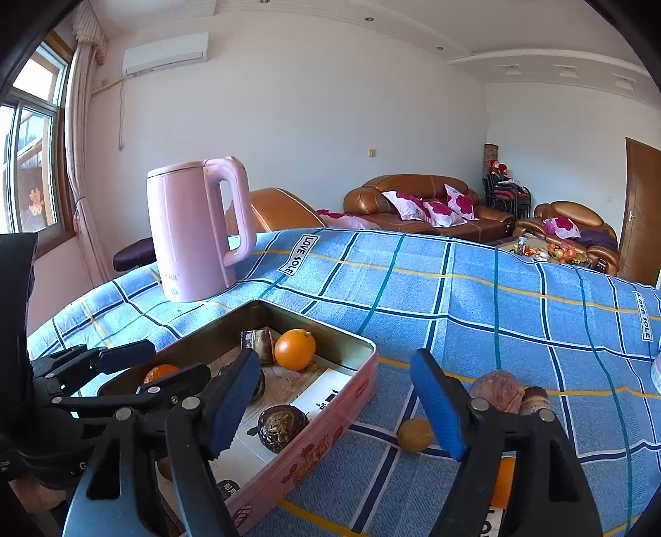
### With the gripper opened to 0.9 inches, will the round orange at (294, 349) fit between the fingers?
No.

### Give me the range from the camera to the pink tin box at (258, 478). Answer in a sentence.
The pink tin box at (258, 478) sits about 3.7 inches away.

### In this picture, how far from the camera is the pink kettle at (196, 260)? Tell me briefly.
13.6 inches.

